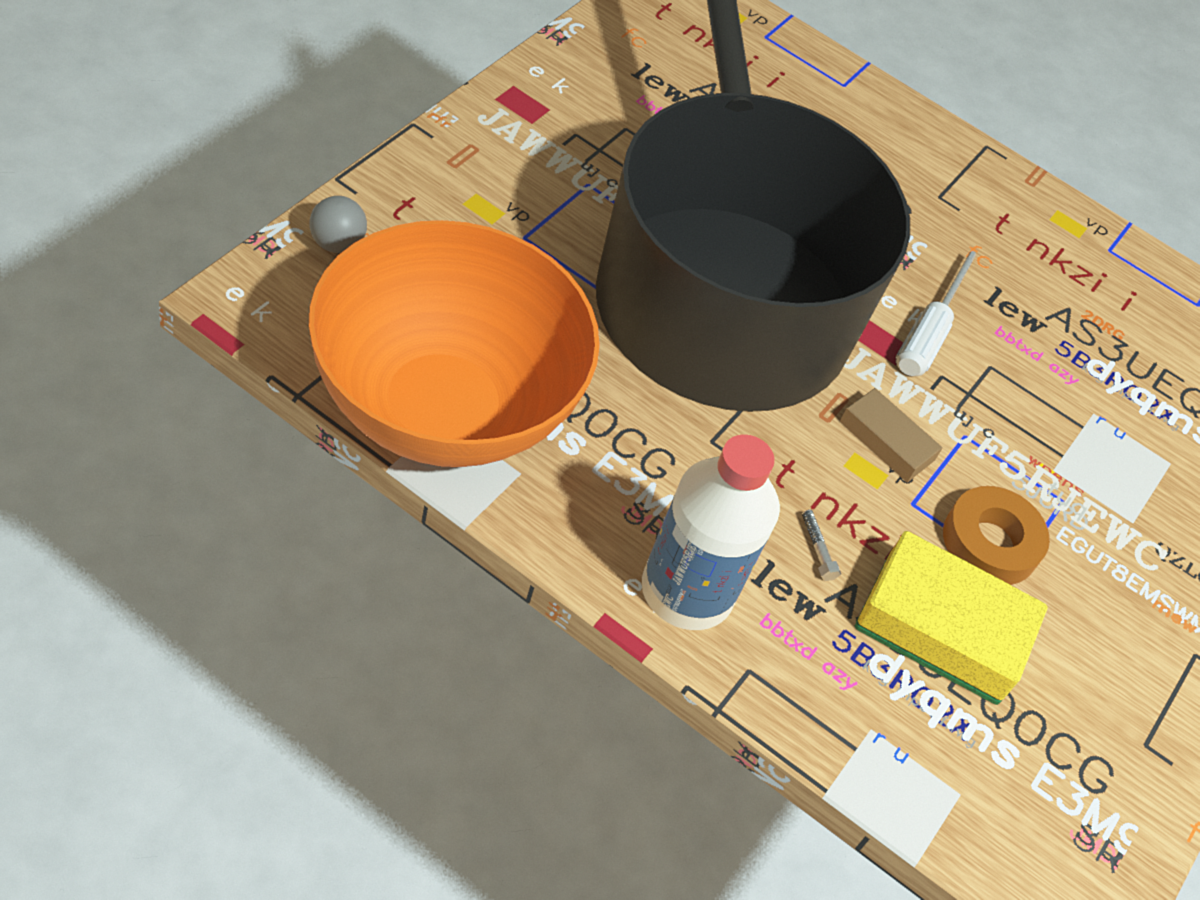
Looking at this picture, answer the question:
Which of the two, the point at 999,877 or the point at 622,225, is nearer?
the point at 999,877

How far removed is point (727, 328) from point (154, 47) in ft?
4.314

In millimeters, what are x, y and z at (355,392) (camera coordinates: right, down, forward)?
(-158, -37, 1014)

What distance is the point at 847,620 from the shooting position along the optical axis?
1003 millimetres

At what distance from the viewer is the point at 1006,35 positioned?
243.5cm

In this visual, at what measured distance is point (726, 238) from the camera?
1.181 meters

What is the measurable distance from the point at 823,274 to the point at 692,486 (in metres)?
0.335

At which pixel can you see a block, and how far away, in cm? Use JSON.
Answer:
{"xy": [891, 434], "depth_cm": 108.0}

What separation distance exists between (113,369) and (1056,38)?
1549 mm

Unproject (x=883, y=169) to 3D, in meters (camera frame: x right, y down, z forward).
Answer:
(0.198, -0.196, 1.095)

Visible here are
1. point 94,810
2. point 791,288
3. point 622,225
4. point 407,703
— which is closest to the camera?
point 622,225

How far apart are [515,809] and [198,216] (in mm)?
839

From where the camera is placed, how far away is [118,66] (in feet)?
6.643

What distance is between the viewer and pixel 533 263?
1.041 metres

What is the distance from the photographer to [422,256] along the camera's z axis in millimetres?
1047

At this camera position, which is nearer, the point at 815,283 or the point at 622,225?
the point at 622,225

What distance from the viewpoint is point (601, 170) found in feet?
3.952

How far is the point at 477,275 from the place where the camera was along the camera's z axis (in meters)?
1.059
